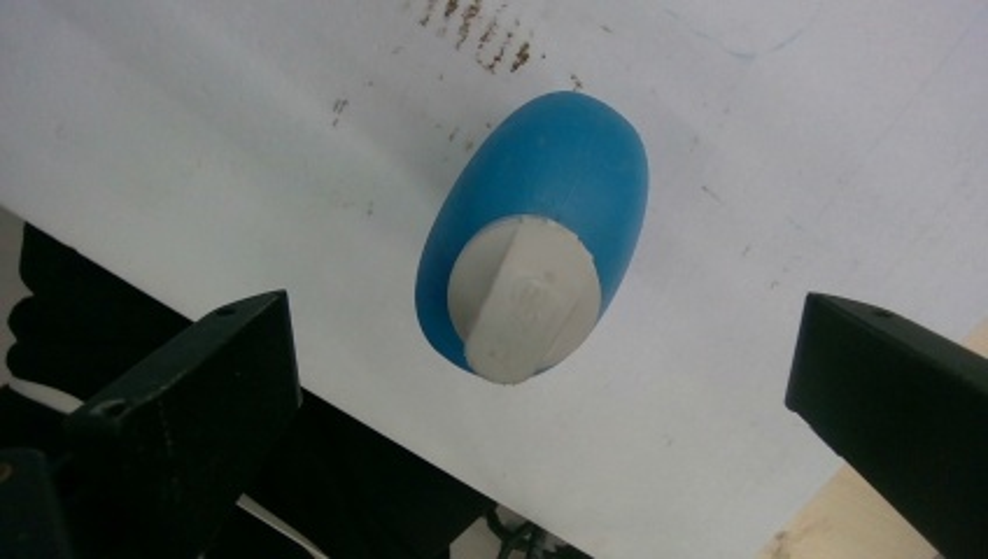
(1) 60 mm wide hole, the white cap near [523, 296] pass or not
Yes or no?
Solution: Yes.
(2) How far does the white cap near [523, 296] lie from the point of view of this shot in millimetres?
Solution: ~99 mm.
